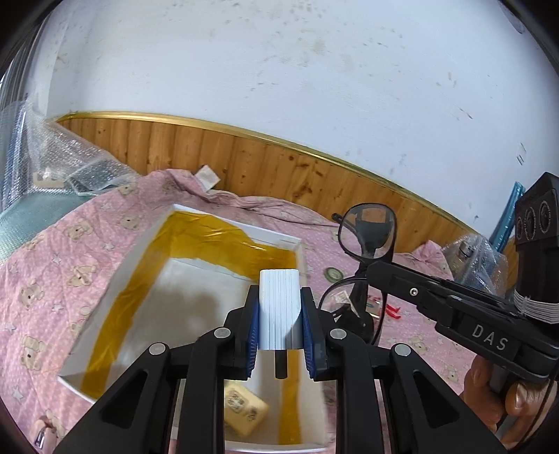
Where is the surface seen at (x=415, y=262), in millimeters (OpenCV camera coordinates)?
(506, 96, 680)

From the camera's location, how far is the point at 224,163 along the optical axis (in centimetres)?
57.5

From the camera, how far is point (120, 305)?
0.19 m

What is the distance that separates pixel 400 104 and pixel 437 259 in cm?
57.1

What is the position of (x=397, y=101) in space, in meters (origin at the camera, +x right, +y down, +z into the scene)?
(0.339, -0.388, 0.458)

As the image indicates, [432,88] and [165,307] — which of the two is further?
[432,88]

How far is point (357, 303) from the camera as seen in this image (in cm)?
15.9

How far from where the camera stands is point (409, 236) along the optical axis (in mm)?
683

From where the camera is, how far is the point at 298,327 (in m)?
0.10

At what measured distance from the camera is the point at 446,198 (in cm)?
60.2

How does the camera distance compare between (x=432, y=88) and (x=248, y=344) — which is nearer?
(x=248, y=344)

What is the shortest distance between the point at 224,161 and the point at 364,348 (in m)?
0.59

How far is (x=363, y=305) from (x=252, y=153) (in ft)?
1.68

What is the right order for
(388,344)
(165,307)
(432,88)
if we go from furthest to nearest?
1. (432,88)
2. (388,344)
3. (165,307)

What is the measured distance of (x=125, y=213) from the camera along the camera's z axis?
1.334 ft

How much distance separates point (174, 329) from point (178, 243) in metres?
0.15

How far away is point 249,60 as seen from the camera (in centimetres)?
42.3

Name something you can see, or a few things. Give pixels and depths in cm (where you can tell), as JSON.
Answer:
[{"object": "open white cardboard box", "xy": [115, 279], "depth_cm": 18.2}, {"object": "eyeglasses", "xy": [367, 241], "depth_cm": 16.0}, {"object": "small yellow packet", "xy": [245, 412], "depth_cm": 18.3}, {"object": "pink bear-print sheet", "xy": [52, 265]}, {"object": "white ribbed box", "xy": [280, 309], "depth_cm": 10.1}]
